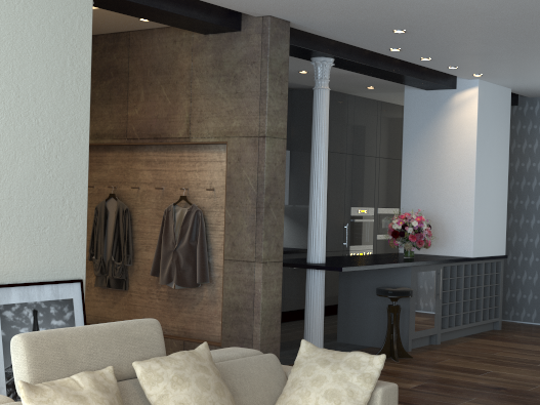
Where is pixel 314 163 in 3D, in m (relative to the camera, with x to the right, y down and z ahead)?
(0.42, -0.37, 8.68)

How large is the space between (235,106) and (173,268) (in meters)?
1.49

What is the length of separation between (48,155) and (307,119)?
649 cm

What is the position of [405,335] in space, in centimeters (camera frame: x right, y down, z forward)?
(140, 139, 934)

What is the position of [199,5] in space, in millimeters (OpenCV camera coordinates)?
(-537, -1511, 7091)

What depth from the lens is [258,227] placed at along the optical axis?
7.33 m

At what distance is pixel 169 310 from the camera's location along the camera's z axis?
26.5 feet

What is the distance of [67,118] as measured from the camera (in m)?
5.77

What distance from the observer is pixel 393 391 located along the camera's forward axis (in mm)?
4671

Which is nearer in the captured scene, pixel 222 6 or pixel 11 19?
pixel 11 19

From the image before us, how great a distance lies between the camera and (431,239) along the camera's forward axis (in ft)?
32.7

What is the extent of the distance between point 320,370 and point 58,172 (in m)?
2.15

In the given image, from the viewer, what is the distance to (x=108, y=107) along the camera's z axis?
8.46m

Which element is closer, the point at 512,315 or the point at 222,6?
the point at 222,6

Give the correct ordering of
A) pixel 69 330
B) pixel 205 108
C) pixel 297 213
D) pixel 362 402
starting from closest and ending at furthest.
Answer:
pixel 69 330, pixel 362 402, pixel 205 108, pixel 297 213

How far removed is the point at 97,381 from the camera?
153 inches

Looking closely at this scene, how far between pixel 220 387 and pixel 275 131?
343 centimetres

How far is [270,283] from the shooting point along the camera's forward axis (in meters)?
7.39

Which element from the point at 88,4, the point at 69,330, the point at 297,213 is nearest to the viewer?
the point at 69,330

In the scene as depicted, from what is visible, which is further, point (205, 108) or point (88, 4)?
point (205, 108)

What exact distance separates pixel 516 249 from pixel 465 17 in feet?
18.4

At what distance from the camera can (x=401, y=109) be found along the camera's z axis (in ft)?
43.9

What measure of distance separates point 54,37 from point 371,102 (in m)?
7.58
